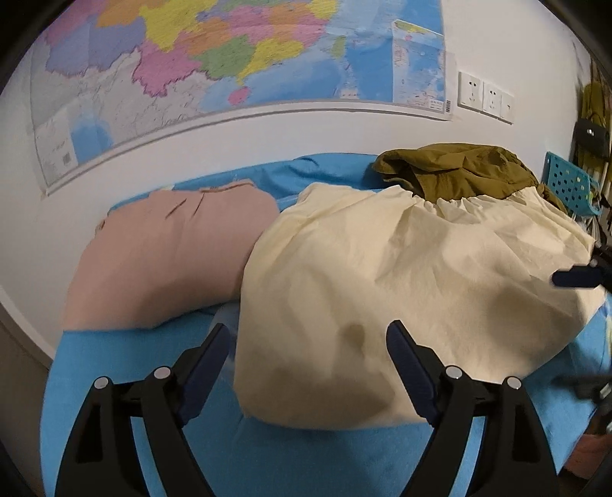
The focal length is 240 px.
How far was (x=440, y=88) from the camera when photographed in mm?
322

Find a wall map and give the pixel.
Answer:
(236,57)

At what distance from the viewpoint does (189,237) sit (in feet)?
0.583

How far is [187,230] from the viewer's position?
7.15 inches

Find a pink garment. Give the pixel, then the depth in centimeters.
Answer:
(164, 260), 16.7 centimeters

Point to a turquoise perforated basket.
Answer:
[570, 183]

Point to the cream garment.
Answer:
(383, 298)

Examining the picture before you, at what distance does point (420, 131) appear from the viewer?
0.382 meters

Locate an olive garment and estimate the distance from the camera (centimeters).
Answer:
[455,169], 30.6 centimeters

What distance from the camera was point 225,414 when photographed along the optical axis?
132mm

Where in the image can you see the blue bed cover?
(115,366)

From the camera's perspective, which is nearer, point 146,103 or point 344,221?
point 344,221

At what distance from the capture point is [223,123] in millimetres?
320

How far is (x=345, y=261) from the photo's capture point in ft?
0.536

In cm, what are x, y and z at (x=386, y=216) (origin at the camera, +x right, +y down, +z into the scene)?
(7.3, -4.1, 20.5)

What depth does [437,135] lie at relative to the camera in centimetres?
39.0

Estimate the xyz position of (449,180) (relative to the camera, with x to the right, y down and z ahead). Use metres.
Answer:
(0.232, -0.133, 0.316)

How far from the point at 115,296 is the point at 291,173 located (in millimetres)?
321

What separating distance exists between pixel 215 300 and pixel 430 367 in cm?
18.3

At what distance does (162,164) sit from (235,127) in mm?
146

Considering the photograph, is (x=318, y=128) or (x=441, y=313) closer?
(x=441, y=313)

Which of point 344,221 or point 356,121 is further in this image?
point 356,121
